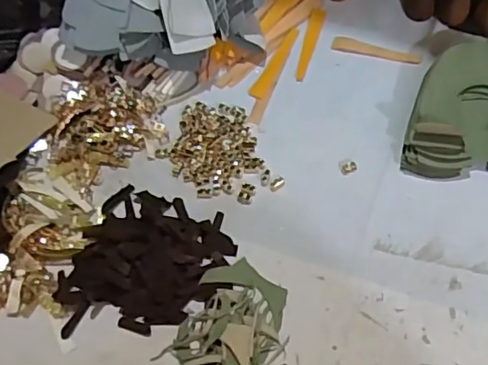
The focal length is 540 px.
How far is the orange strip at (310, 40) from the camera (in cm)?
69.1
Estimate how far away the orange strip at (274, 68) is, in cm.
68.0
